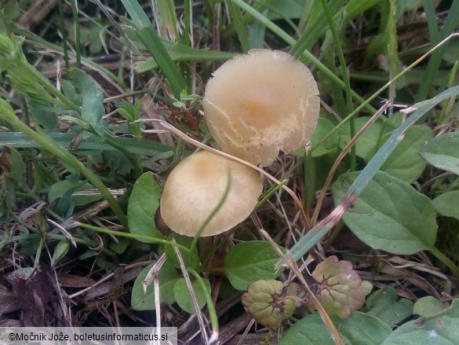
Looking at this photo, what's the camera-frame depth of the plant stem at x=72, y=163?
20.6cm
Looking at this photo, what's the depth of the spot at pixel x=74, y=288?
22.4cm
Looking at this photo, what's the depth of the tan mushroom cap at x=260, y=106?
20.5cm
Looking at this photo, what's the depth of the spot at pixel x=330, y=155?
23.3cm
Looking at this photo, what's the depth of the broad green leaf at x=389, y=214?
21.6cm
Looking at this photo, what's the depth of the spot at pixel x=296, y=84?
20.6cm
